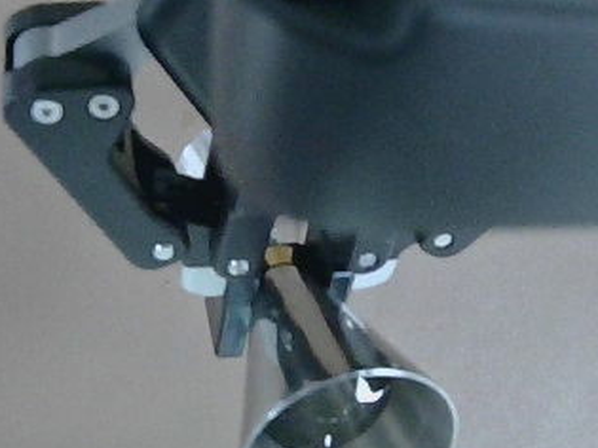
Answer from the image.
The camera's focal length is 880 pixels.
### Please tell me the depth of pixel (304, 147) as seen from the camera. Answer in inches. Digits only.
2.7

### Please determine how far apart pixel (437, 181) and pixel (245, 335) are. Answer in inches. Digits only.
6.2

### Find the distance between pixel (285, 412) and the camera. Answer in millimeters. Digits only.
195

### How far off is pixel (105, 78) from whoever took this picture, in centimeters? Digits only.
15.6

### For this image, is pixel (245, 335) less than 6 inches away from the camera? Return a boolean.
false

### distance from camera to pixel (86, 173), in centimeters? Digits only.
16.8

